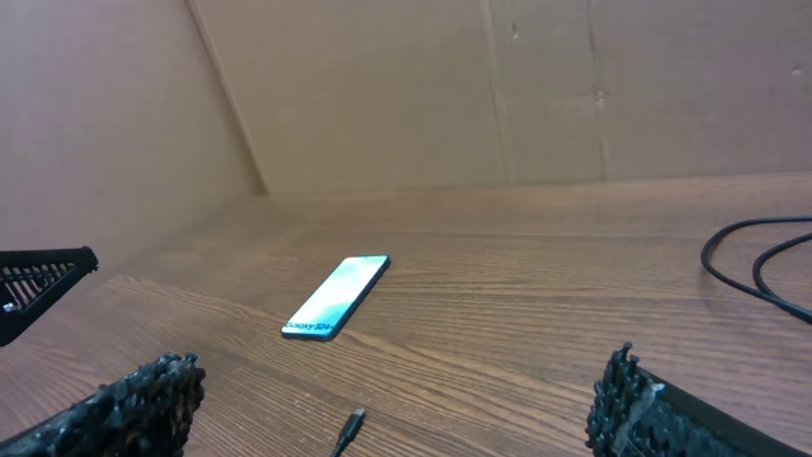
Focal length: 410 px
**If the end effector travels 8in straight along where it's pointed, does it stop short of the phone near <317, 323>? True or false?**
true

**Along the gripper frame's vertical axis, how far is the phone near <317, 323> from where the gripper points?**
0.218m down

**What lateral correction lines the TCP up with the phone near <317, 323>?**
0.097m left

